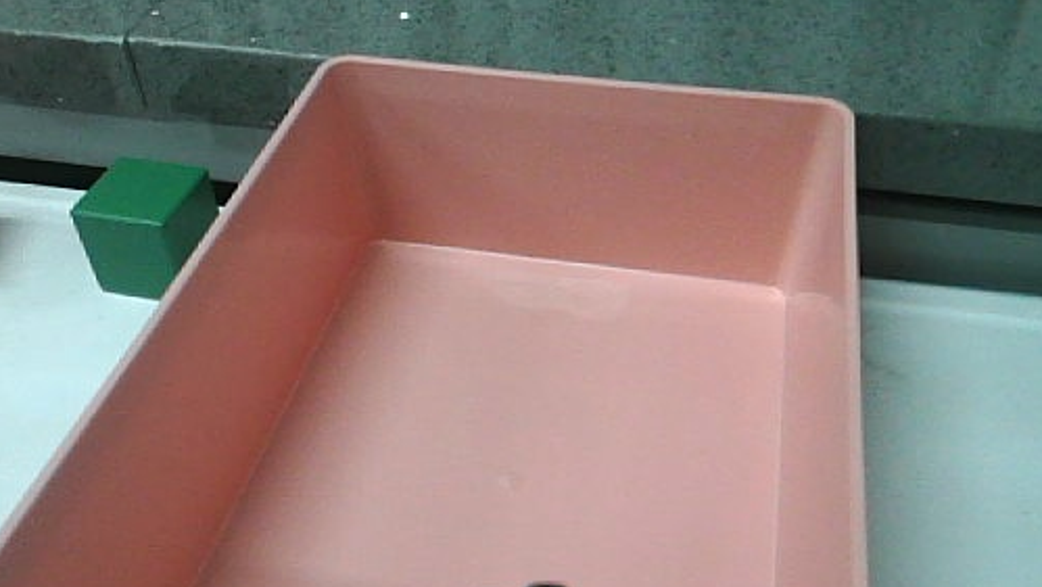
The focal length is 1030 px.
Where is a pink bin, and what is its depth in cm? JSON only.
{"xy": [508, 331], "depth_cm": 49.5}
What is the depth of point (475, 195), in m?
0.513
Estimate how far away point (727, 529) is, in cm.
41.3
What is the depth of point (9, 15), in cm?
52.2
